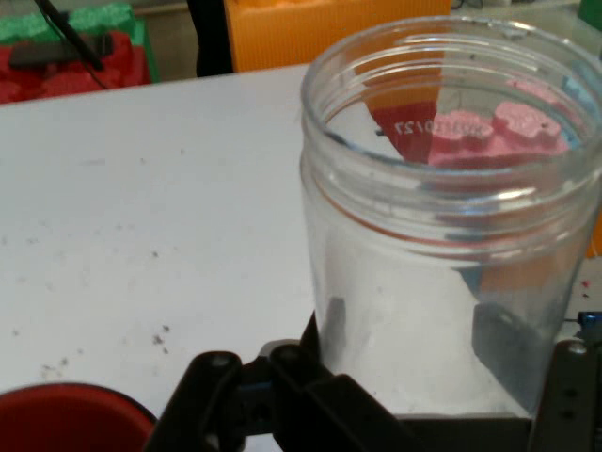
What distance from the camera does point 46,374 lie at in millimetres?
380

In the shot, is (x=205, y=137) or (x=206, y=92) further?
(x=206, y=92)

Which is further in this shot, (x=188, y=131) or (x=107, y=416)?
(x=188, y=131)

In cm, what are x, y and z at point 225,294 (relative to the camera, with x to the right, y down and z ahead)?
(-5.6, 5.0, 42.6)

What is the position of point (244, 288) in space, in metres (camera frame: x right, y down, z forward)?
(-0.042, 0.047, 0.429)

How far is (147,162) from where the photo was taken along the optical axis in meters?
0.577

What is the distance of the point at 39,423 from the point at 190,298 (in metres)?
0.146

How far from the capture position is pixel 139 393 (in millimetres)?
363

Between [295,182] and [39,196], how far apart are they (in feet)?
0.793

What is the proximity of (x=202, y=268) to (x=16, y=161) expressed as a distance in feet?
0.907

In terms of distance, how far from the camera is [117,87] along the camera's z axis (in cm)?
84.5

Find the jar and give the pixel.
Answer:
(443, 217)

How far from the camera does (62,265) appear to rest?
1.523 feet

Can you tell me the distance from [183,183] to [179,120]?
127 mm

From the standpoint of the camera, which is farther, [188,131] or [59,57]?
[59,57]

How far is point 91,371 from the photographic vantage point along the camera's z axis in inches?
14.93

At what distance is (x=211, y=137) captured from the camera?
60.6 centimetres

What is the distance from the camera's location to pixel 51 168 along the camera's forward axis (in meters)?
0.579
